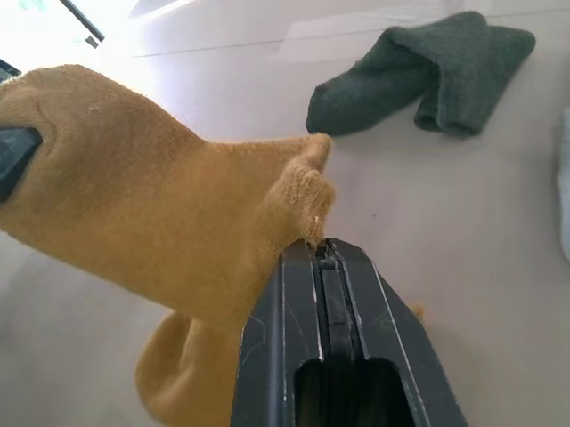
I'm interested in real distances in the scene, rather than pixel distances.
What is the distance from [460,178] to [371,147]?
0.193 feet

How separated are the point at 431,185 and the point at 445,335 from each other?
0.078 metres

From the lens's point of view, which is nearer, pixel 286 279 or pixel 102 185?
pixel 286 279

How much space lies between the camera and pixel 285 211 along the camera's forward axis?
10.4 cm

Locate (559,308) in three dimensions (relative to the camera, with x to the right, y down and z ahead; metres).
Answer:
(0.108, 0.037, 0.134)

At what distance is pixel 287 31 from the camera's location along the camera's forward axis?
0.344 meters

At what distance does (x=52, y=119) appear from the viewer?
12.3 centimetres

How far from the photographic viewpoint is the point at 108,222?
0.126m

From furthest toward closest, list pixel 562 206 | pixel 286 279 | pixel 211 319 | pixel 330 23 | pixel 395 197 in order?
1. pixel 330 23
2. pixel 395 197
3. pixel 562 206
4. pixel 211 319
5. pixel 286 279

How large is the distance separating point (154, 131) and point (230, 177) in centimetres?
3.5

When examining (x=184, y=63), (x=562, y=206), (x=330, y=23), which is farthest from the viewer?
(x=184, y=63)

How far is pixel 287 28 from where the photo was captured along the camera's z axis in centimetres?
34.7

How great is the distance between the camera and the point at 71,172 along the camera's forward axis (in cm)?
12.4

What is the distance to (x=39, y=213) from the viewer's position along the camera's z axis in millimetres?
124

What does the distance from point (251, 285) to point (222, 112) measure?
244 millimetres

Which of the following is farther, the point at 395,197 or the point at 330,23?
the point at 330,23

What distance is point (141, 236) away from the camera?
126 millimetres

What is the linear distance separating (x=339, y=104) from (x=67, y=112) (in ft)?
0.497

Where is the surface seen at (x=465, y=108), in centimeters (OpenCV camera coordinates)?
(9.3, -5.3, 17.5)

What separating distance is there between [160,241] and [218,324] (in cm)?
3.6

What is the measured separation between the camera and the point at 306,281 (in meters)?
0.070

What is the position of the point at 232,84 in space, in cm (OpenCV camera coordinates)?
(-4.7, -12.6, 34.1)
